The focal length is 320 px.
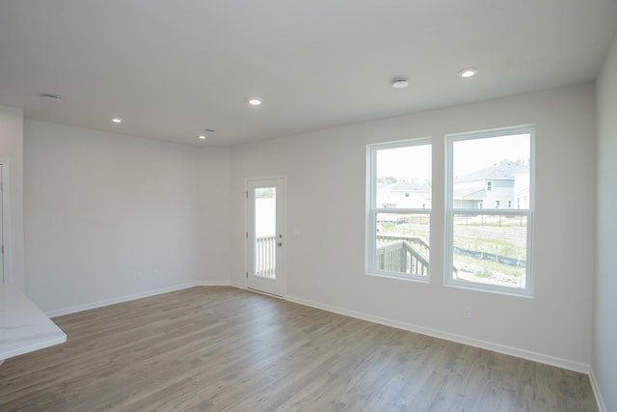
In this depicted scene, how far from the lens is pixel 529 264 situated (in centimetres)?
329

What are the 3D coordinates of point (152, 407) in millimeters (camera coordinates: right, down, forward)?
(-1179, 1525, 2434)

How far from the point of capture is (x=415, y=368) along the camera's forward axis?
3062mm

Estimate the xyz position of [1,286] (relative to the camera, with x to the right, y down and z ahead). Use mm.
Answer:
(-2630, 685, 2754)

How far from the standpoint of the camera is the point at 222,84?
3041 millimetres

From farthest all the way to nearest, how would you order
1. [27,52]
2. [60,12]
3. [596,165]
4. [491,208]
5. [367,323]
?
[367,323] > [491,208] > [596,165] > [27,52] > [60,12]

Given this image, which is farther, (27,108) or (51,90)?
(27,108)

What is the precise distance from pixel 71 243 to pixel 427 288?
4.95m

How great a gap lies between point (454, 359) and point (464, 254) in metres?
1.15

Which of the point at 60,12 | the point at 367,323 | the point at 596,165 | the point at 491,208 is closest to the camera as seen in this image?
the point at 60,12

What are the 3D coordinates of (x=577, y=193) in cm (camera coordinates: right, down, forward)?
(251, -12, 299)

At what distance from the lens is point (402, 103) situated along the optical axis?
3.60 meters

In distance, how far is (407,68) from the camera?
267cm

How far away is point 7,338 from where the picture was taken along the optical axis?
5.37 feet

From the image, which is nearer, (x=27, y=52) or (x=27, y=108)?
(x=27, y=52)

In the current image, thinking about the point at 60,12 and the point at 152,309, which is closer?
the point at 60,12

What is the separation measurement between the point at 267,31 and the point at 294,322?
135 inches

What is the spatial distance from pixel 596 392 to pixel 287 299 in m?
3.80

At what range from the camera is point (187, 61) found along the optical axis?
2.54 meters

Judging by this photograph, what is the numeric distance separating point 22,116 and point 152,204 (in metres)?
2.13

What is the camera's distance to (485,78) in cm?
287

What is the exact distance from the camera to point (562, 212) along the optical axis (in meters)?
3.07

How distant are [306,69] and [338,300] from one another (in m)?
3.24
